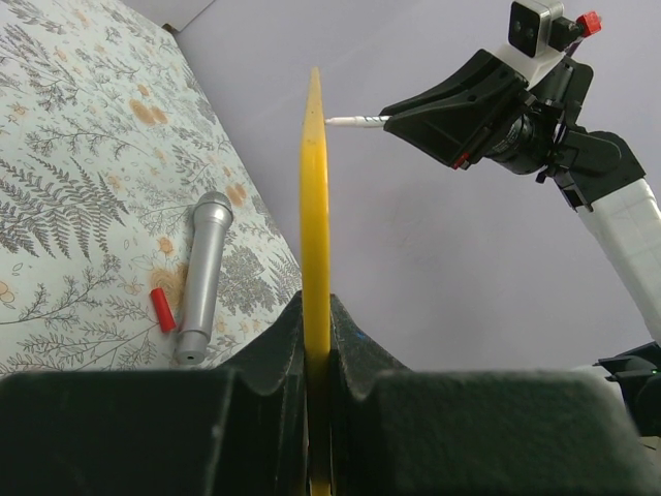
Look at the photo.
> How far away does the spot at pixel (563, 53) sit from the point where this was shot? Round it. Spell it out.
fourteen inches
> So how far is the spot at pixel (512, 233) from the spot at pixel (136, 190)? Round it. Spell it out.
twenty-three inches
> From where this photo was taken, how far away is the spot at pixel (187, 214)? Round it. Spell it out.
twenty inches
